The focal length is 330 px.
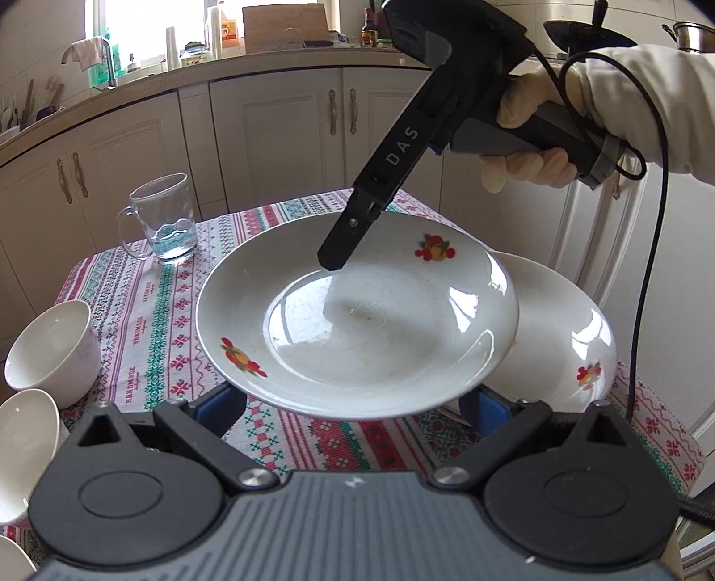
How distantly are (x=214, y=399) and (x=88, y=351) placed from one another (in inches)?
7.55

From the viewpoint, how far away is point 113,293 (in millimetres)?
334

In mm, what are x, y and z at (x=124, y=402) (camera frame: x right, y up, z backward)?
(-185, -82, -214)

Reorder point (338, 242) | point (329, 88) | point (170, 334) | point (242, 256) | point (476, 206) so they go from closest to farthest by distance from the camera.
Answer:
point (338, 242) → point (242, 256) → point (170, 334) → point (329, 88) → point (476, 206)

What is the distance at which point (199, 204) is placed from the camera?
883 millimetres

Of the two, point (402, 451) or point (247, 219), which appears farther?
point (247, 219)

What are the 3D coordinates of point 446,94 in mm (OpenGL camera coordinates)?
(44, 98, -132)

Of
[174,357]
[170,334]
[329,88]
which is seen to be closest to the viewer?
[174,357]

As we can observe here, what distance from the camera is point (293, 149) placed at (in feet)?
2.97

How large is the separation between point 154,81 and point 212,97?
0.18 metres

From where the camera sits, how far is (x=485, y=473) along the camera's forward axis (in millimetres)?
61

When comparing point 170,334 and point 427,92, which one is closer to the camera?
point 427,92

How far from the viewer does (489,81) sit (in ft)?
0.48

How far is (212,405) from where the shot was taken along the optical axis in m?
0.11

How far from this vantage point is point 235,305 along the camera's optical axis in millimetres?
180

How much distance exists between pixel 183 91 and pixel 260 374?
2.930 ft

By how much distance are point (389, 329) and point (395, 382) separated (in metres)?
0.04

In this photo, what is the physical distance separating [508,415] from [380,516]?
2.41 inches

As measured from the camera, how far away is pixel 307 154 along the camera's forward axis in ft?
3.04

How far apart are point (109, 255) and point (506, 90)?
20.97 inches

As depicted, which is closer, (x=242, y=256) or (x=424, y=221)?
(x=242, y=256)

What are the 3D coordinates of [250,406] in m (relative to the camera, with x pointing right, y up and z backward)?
(-0.072, -0.074, -0.216)

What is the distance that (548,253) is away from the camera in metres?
0.78
